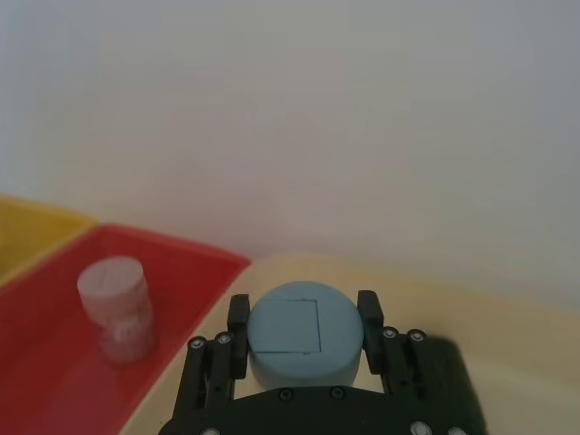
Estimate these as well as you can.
**Please tell me the depth of the blue-grey lid at pixel [301, 339] as seen from the camera.**
approximately 5.7 inches

**What's the camera's distance to the point at [558, 278]?**
approximately 14.2 inches

**Depth estimate for the point at [163, 126], please.**
approximately 16.0 inches

